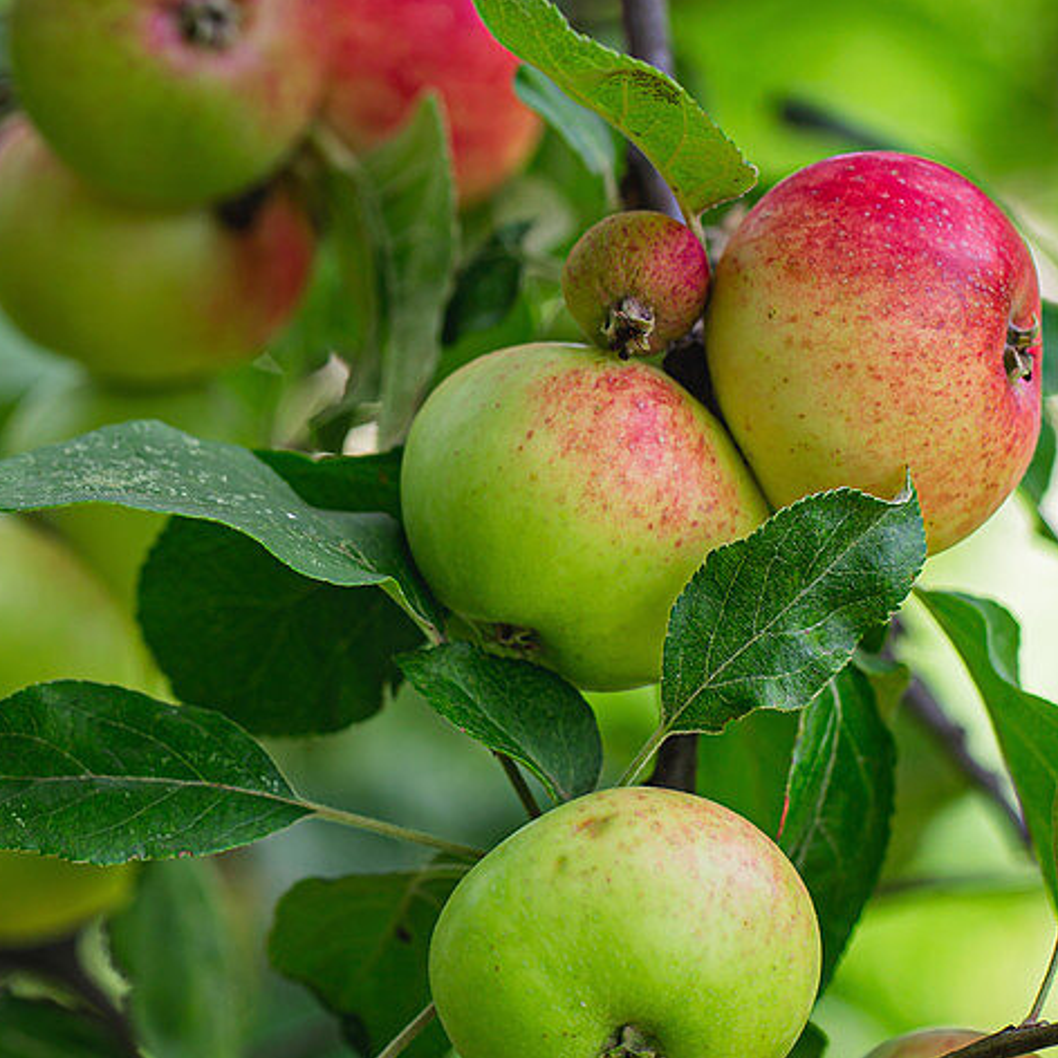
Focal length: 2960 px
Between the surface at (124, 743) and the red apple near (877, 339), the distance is 5.3in.
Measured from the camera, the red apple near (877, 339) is 18.4in away.
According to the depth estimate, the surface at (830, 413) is 18.6in from the camera.
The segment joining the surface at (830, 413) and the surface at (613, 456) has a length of 1.5in.
